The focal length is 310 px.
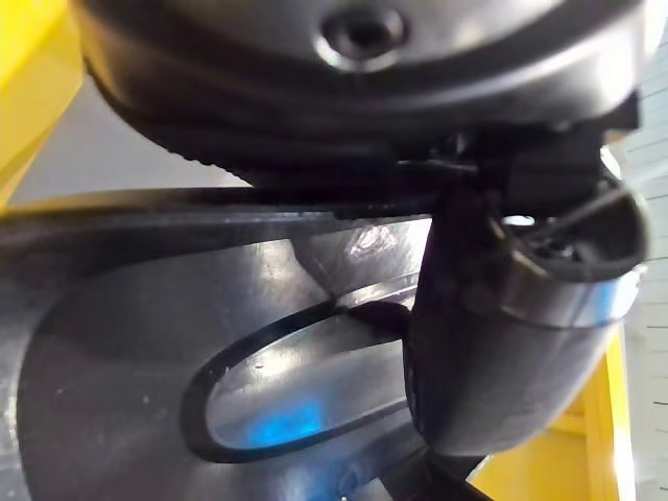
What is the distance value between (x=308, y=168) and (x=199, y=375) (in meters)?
0.056

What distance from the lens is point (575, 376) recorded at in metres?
0.064

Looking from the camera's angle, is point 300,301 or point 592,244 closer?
point 592,244

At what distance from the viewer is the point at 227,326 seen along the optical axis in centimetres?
7.5

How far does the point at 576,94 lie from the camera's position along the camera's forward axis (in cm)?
5.0

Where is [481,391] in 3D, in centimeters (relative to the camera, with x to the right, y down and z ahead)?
(3.0, 2.8, 7.0)

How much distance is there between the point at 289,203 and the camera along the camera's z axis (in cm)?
6.8

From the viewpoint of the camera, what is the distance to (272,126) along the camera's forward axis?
0.051 m

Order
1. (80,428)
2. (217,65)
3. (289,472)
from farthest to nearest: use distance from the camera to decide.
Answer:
(289,472) > (80,428) > (217,65)

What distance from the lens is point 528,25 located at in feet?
0.131

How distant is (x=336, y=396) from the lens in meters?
0.099

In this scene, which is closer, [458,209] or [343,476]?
[458,209]

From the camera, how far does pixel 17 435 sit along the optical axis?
0.193ft

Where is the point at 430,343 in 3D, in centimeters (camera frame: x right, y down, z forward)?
(2.0, 1.8, 7.4)

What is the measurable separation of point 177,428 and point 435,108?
9.0 centimetres

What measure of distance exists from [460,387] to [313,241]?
49 millimetres

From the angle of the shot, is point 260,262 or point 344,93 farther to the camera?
point 260,262

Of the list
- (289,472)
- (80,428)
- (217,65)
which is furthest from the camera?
(289,472)

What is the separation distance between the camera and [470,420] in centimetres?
7.7

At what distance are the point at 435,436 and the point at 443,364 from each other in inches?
1.05

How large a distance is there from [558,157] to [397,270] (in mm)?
47

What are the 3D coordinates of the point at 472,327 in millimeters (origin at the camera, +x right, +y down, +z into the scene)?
(25, 12, 62)

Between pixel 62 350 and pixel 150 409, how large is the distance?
0.023 m
